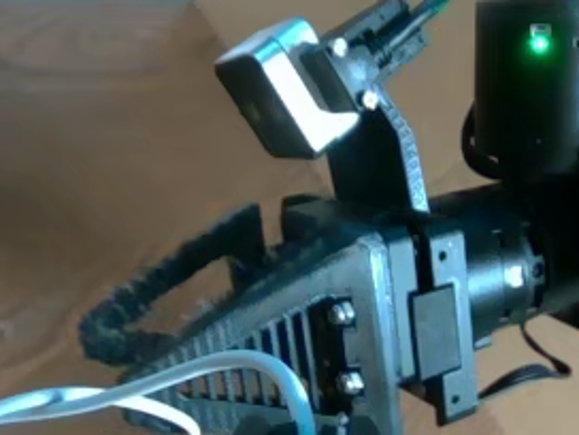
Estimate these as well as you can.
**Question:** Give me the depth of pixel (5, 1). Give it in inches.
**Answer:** roughly 27.9 inches

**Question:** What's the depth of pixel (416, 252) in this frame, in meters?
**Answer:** roughly 0.200 meters

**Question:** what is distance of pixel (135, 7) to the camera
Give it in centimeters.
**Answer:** roughly 87.3 centimeters

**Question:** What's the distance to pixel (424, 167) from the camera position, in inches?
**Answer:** roughly 35.2 inches

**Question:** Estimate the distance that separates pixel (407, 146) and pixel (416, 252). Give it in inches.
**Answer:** roughly 1.6 inches

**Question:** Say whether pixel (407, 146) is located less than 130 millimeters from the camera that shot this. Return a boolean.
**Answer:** false

